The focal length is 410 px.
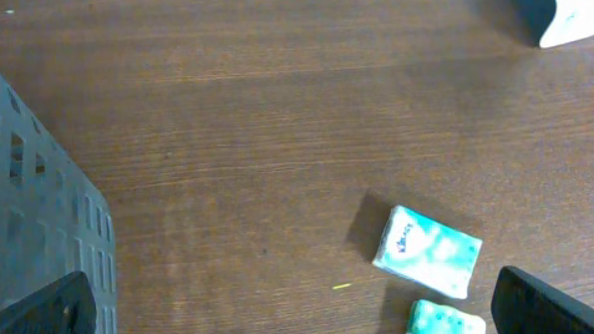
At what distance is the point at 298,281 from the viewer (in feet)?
1.15

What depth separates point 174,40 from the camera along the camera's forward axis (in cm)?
42.9

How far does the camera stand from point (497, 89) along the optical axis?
42.3cm

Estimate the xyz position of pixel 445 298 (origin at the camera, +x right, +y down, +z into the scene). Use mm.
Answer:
(127, 112, 350)

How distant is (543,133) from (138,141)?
403mm

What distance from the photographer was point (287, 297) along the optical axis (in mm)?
345

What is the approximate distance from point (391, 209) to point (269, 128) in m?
0.14

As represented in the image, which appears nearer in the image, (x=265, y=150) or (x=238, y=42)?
(x=265, y=150)

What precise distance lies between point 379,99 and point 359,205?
0.12 meters

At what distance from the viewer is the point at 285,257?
1.171 ft

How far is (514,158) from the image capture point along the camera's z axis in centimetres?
39.6

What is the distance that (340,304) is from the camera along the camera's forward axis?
0.34 meters

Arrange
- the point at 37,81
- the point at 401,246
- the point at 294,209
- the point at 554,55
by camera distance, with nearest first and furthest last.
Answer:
the point at 401,246 < the point at 294,209 < the point at 37,81 < the point at 554,55

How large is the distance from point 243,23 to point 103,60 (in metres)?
0.15

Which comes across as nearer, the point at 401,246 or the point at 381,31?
the point at 401,246

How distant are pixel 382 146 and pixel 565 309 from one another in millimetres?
327

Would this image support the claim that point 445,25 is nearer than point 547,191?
No

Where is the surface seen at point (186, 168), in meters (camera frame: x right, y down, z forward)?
(-0.104, 0.001, 0.381)

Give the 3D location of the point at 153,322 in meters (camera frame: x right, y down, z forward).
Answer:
(-0.117, 0.127, 0.335)

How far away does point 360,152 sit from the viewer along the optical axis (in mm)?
392

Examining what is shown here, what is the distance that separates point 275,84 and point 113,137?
0.17 m

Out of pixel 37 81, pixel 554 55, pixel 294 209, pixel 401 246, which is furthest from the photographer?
pixel 554 55

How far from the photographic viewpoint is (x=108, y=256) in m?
0.33
